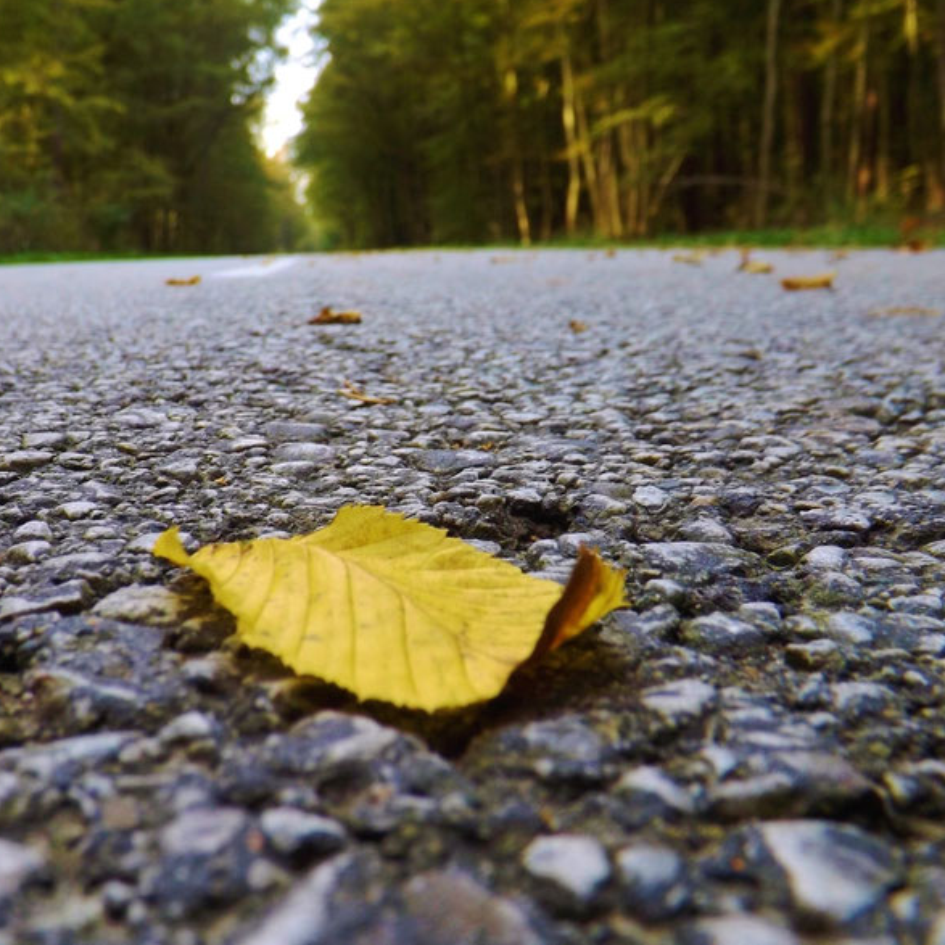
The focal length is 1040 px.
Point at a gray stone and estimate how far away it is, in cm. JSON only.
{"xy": [829, 868], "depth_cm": 11.6}
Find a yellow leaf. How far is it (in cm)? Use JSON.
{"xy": [396, 606], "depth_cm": 15.0}
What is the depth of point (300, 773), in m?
0.13
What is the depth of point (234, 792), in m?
0.12
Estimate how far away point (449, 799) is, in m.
0.12
